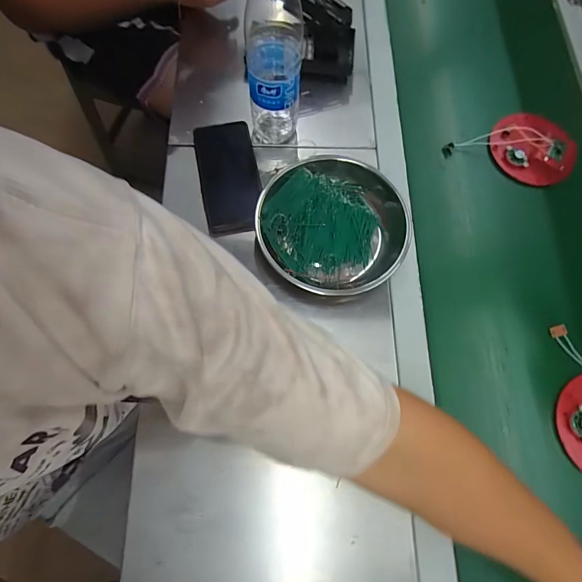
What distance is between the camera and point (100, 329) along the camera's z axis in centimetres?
14.2

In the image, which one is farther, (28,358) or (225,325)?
(225,325)

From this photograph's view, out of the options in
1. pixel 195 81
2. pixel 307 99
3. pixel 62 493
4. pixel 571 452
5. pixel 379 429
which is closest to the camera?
pixel 379 429

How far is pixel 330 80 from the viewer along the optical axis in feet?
1.920

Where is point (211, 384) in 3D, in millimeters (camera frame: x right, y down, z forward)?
(-41, 48, 185)

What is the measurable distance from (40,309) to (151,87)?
84.3 cm

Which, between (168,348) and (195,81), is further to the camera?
(195,81)

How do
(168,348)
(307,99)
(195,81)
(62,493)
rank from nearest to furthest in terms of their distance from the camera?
(168,348)
(62,493)
(307,99)
(195,81)

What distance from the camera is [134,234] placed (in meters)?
0.149

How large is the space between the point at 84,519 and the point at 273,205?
49.7 cm

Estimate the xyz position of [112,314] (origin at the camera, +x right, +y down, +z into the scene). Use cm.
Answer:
(-7.0, 0.9, 14.3)

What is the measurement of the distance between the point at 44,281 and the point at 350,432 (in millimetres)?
179

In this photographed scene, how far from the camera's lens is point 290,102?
0.463 m

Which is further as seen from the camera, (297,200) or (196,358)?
(297,200)

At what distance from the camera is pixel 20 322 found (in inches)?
5.08

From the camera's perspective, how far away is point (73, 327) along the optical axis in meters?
0.139

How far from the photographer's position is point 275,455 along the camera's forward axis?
227 mm

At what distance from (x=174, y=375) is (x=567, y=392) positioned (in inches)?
18.66

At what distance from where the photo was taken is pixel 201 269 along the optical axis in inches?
6.94

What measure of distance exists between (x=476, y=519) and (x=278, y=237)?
339 mm

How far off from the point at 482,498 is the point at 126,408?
1.091 feet

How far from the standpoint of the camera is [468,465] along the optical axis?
0.258m

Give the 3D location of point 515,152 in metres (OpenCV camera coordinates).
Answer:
(0.322, -0.199, 0.523)
